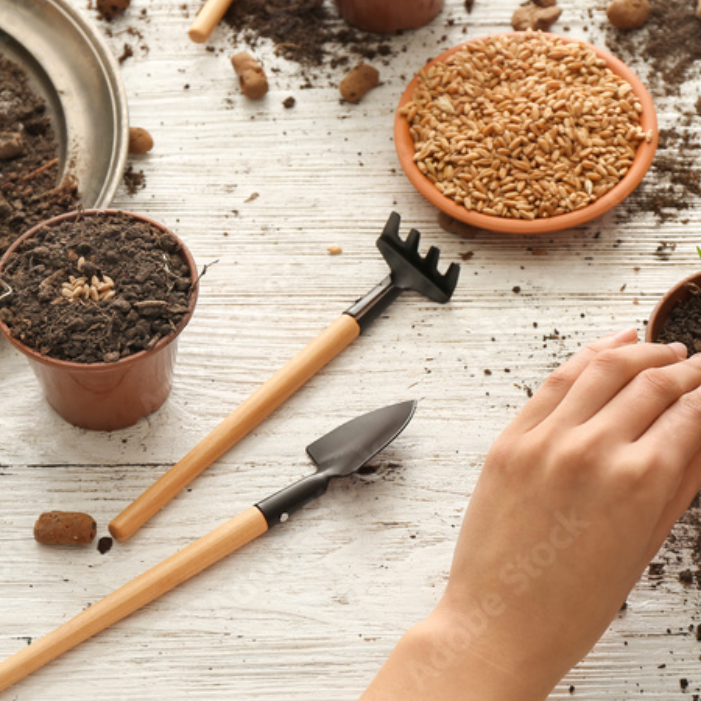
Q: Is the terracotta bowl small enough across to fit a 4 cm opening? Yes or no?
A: No.
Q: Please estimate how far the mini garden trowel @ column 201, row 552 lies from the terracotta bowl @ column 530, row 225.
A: Approx. 18.7 cm.
